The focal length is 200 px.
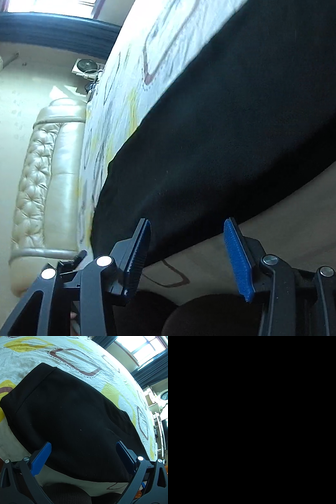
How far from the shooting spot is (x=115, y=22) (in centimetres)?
231.3

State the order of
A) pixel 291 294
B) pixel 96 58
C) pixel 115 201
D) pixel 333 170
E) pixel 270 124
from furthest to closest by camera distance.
pixel 96 58
pixel 115 201
pixel 270 124
pixel 333 170
pixel 291 294

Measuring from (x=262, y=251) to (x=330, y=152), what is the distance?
0.198 ft

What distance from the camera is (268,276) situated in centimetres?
6.3

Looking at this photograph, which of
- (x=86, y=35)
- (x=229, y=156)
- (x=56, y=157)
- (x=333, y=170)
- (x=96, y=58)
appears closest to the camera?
(x=333, y=170)

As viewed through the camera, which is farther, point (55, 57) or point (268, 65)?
point (55, 57)

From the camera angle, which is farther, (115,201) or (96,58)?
(96,58)

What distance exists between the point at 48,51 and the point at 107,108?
109.06 inches

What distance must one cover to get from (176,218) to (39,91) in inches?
109.60

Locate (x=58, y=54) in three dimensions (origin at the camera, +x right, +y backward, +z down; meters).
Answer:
(-1.779, -2.364, -1.774)

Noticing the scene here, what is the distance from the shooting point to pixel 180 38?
0.810 feet

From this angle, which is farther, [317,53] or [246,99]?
[246,99]

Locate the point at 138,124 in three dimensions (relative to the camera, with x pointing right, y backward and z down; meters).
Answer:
(-0.053, -0.341, -0.078)

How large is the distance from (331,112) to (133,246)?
0.122 metres

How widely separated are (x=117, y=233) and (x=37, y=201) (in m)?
1.237

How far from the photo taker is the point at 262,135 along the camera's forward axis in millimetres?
109

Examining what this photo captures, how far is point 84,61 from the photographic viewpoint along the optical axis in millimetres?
2388

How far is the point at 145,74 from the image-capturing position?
0.359 meters

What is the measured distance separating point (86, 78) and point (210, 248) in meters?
2.850

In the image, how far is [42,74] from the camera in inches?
88.68

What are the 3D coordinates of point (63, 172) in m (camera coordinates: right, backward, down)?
(-0.818, -1.376, 0.032)

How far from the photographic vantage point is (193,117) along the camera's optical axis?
0.182 meters

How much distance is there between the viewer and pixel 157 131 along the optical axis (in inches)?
9.55
